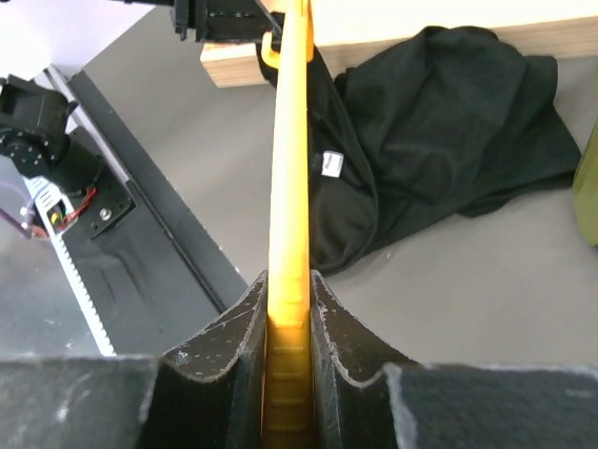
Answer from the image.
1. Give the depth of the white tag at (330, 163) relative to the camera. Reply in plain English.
The depth of the white tag at (330, 163) is 40.6 centimetres.
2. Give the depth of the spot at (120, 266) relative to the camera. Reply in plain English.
The depth of the spot at (120, 266) is 48.2 centimetres.
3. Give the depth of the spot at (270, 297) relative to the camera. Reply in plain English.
The depth of the spot at (270, 297) is 10.9 centimetres.
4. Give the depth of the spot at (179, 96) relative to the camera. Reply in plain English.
The depth of the spot at (179, 96) is 58.6 centimetres.
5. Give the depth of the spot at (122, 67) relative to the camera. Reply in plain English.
The depth of the spot at (122, 67) is 66.0 centimetres.
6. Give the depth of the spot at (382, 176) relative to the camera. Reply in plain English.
The depth of the spot at (382, 176) is 38.2 centimetres.
